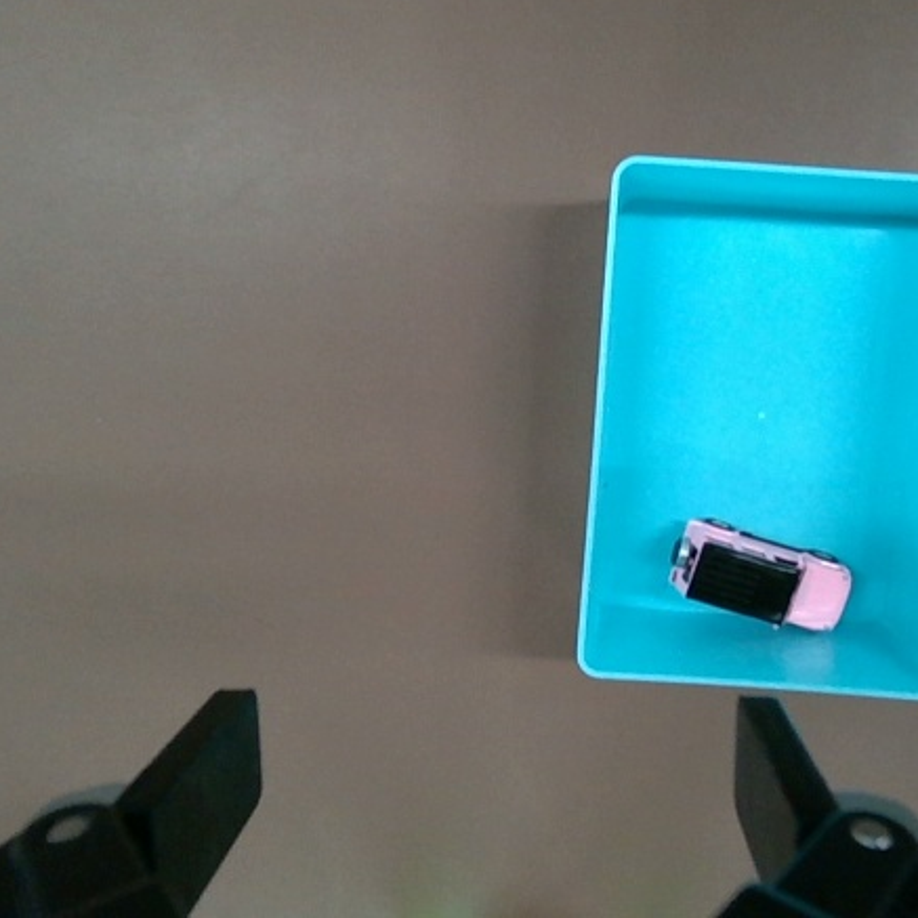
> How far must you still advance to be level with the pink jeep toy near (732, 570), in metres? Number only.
0.372
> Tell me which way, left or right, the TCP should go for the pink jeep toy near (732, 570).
right
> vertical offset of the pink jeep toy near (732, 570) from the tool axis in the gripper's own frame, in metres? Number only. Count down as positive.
0.087
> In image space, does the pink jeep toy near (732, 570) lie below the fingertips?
no
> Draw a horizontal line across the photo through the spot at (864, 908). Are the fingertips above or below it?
above
